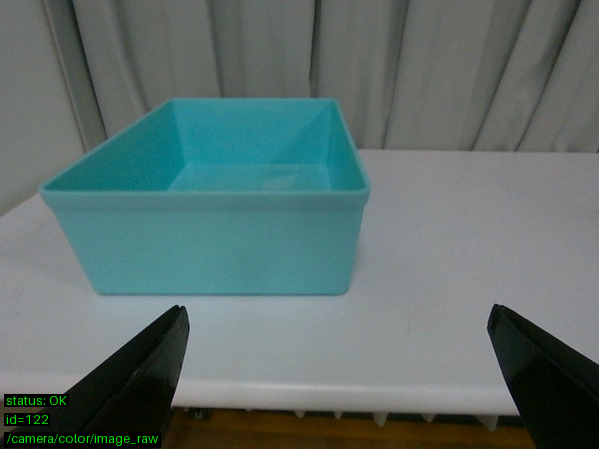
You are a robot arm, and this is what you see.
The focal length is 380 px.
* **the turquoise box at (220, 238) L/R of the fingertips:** left
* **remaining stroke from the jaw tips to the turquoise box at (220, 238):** 17.4 cm
